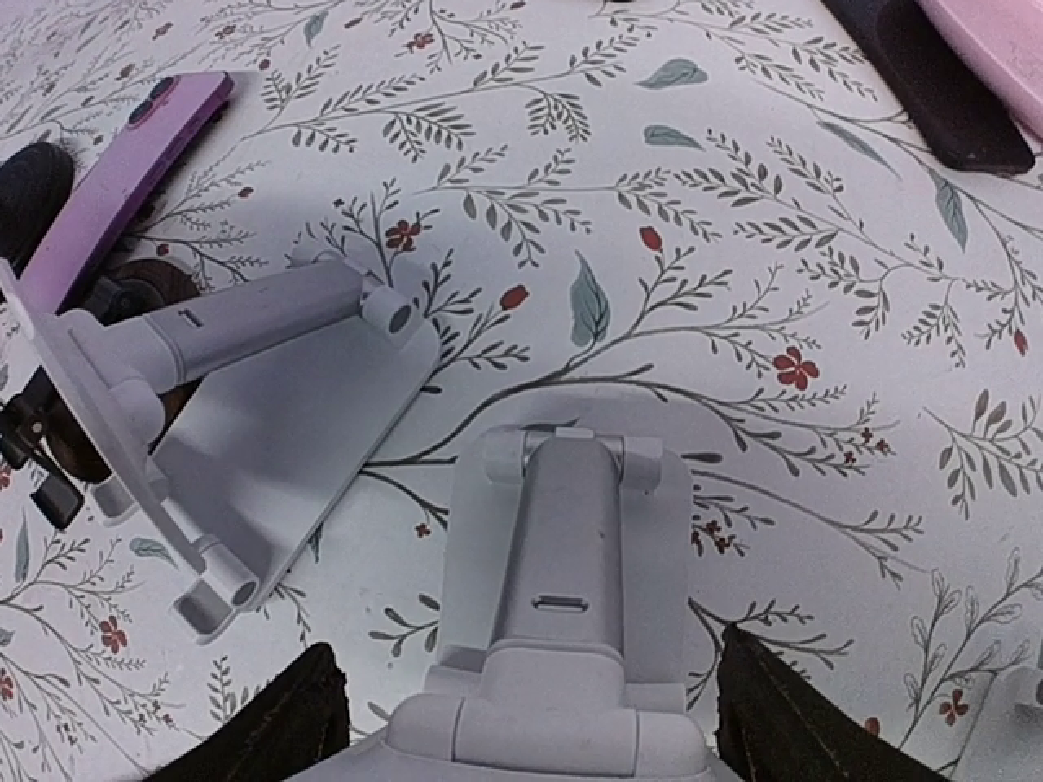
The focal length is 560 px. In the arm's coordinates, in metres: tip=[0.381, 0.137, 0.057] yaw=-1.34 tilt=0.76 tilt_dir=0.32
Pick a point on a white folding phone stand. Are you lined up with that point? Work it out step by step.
White folding phone stand: pixel (313, 357)
Going straight down, the gripper lands at: (531, 671)
Gap right in the picture ≈ -0.071 m
Gap up in the picture ≈ 0.083 m
Picture right, in the arm's axes = (cos(yaw), sin(yaw)) = (cos(-1.34), sin(-1.34)) = (0.229, -0.973)
Picture up, in the arm's axes = (-sin(yaw), cos(yaw)) = (0.973, 0.229)
Move = gap right * picture right + gap up * picture up = -0.071 * (0.229, -0.973) + 0.083 * (0.973, 0.229) = (0.065, 0.088) m
Goal = tip + move = (0.381, 0.137) + (0.065, 0.088) = (0.446, 0.225) m
Distance to move = sqrt(0.065^2 + 0.088^2) = 0.109 m
Lined up (within 0.02 m)? 0.109 >= 0.02, so no
